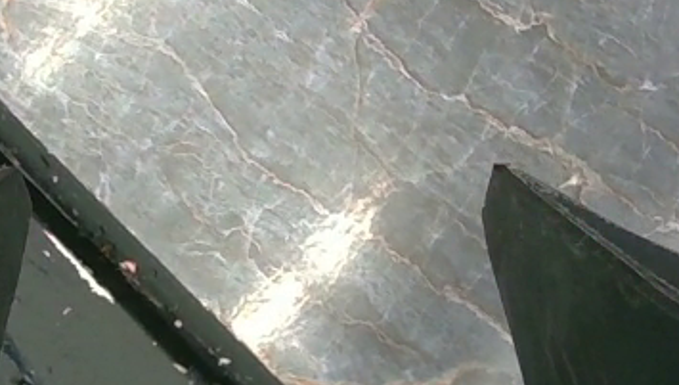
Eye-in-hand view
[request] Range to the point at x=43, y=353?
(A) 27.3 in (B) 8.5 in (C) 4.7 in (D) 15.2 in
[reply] (D) 15.2 in
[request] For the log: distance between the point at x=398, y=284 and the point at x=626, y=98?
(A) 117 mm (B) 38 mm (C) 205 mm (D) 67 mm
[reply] (A) 117 mm
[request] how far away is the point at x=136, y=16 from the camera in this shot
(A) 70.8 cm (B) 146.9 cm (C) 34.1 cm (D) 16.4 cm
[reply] (C) 34.1 cm
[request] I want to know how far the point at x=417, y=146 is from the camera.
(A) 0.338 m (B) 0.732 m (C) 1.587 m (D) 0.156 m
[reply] (A) 0.338 m
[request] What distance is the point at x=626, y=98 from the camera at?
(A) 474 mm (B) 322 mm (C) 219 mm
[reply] (B) 322 mm
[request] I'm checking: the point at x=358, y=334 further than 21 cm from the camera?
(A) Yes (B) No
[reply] (A) Yes
